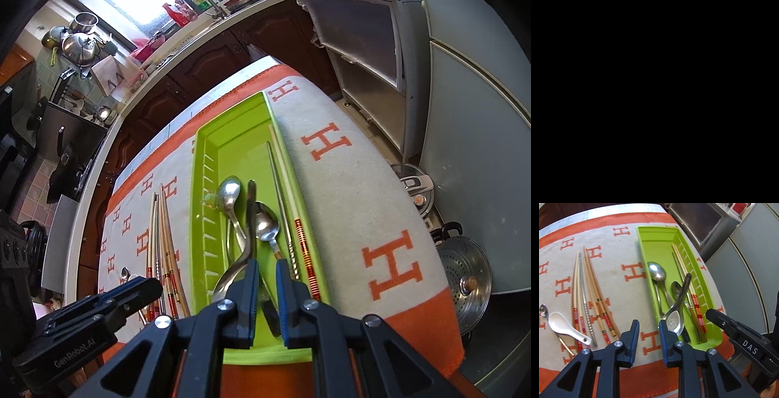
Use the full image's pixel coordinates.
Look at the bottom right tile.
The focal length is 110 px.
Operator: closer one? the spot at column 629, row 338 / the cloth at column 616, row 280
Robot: spot at column 629, row 338
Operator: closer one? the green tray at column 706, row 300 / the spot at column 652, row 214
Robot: green tray at column 706, row 300
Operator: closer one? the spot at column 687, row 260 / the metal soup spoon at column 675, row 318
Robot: metal soup spoon at column 675, row 318
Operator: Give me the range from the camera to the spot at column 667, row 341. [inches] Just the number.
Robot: 3.4
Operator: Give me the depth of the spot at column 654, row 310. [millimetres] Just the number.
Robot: 211
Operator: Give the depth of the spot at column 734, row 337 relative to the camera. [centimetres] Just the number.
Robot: 9.9
